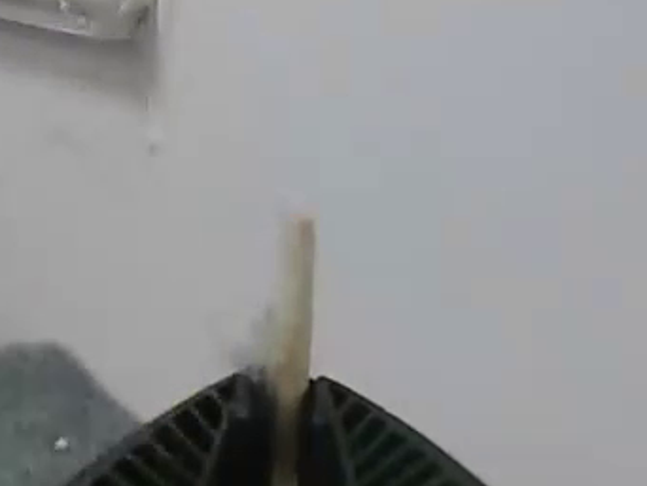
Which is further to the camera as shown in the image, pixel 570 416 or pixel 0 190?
pixel 0 190

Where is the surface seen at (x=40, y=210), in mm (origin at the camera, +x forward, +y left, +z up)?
(524, 173, 20)

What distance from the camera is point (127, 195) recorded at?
1.529 feet

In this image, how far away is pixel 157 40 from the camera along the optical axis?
422mm

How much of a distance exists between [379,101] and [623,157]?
0.335ft

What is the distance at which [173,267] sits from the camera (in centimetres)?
45.6

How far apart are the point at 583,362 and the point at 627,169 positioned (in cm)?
7.4

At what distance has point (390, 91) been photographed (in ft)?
1.14

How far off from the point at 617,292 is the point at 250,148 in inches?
7.02

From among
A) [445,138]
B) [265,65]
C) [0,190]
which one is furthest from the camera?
[0,190]

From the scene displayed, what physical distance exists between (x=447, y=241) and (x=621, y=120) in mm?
85

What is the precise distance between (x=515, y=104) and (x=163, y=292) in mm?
231

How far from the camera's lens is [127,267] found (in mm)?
481

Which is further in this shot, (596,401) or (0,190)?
(0,190)

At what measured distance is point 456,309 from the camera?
0.35 metres

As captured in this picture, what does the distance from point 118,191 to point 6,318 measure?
16.6 cm

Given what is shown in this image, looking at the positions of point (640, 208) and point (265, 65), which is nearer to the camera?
point (640, 208)

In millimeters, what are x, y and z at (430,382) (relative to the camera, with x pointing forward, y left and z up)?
(365, -45, -59)

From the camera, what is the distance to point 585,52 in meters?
0.29

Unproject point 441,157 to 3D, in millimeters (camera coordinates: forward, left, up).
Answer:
(339, -47, 34)

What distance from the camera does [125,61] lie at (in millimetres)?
442

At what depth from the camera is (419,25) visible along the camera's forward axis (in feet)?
1.08

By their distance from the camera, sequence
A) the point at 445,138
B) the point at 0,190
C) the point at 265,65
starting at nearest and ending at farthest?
the point at 445,138 → the point at 265,65 → the point at 0,190
